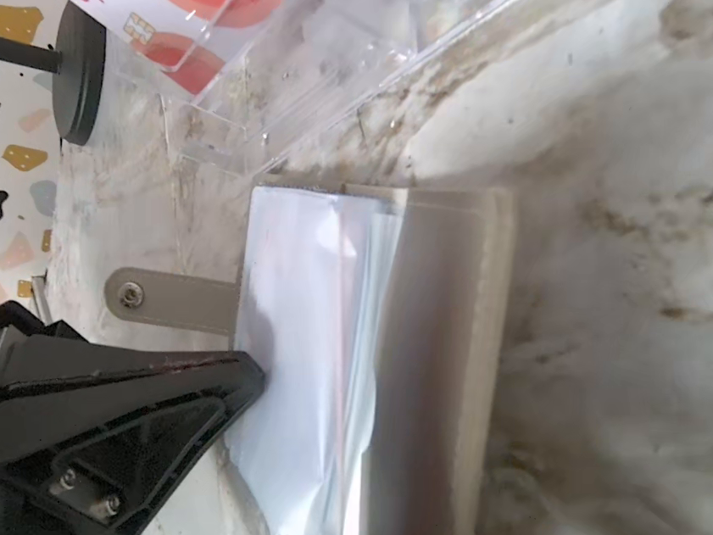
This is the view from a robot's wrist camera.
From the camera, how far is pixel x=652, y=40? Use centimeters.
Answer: approx. 10.9 cm
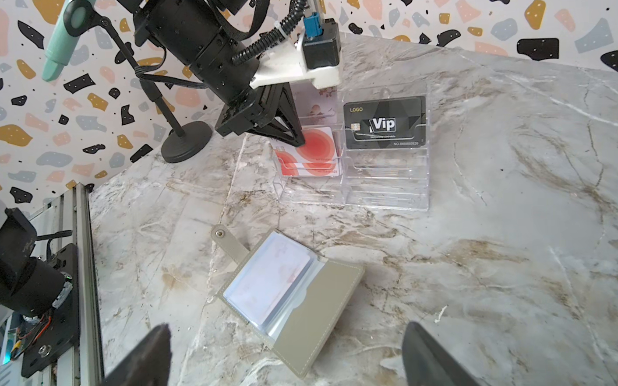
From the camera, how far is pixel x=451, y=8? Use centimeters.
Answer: approx. 53.4 cm
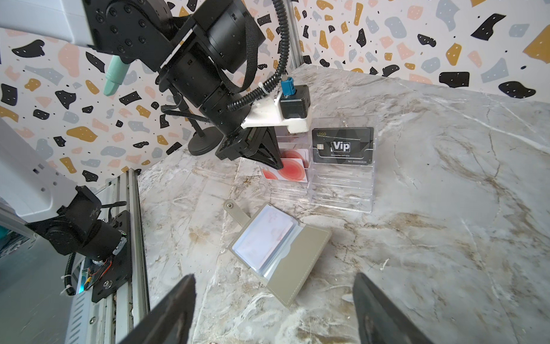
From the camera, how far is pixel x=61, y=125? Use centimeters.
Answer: approx. 54.2 cm
